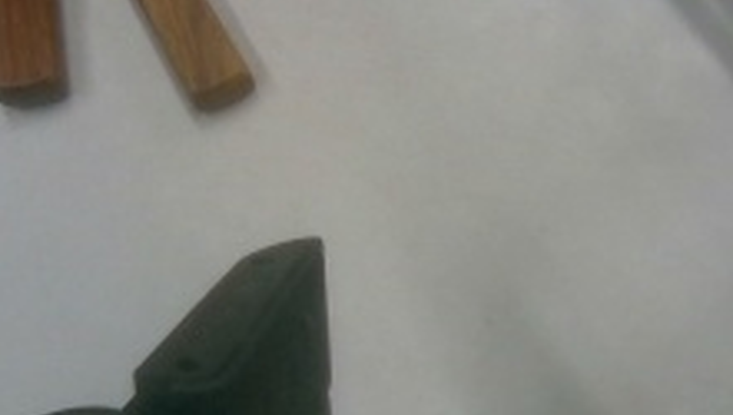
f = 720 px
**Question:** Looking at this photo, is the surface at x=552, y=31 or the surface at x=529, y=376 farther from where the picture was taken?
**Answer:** In this photo, of the surface at x=552, y=31 and the surface at x=529, y=376, the more distant one is the surface at x=552, y=31.

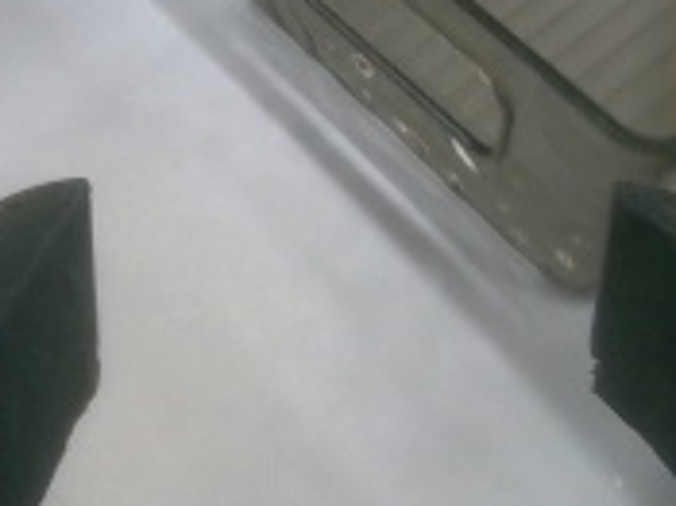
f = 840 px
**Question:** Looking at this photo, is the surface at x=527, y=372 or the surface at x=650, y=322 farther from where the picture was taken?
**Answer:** In this photo, of the surface at x=527, y=372 and the surface at x=650, y=322, the more distant one is the surface at x=527, y=372.

